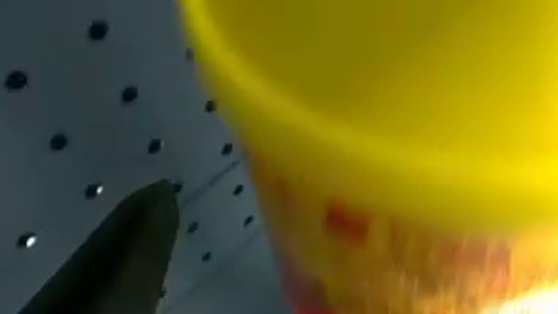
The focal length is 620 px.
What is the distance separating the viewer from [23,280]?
0.23m

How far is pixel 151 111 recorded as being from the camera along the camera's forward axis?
233 millimetres

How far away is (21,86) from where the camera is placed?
197mm

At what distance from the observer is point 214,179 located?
0.27 meters

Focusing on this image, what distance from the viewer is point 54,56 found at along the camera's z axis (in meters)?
0.20

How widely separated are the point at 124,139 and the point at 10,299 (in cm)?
6.9

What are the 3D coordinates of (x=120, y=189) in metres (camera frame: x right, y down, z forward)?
(-0.056, 0.013, 0.242)

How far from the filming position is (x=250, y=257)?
29.8 centimetres

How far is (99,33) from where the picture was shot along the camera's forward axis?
8.15 inches

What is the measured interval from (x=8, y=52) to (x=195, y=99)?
0.07m

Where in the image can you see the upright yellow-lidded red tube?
(490, 33)

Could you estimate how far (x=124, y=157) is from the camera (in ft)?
0.77

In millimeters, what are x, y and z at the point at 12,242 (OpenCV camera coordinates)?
(-87, 29, 222)
